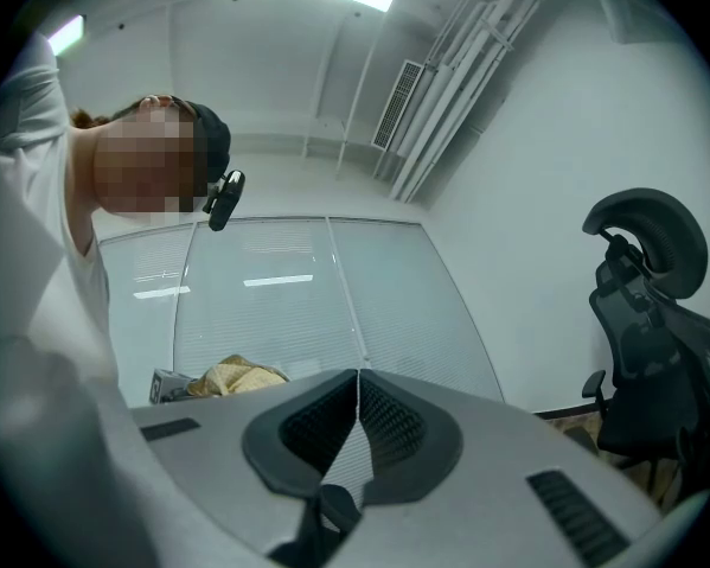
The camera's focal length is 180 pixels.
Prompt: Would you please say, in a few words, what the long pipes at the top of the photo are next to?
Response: A rectangular slatted vent

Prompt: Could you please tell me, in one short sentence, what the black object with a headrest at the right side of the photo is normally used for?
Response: It is normally used for sitting on, such as at a desk.

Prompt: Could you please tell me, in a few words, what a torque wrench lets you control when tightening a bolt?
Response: The turning force applied

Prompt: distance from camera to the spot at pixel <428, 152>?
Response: ~1.52 metres

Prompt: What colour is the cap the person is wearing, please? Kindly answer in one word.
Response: Black

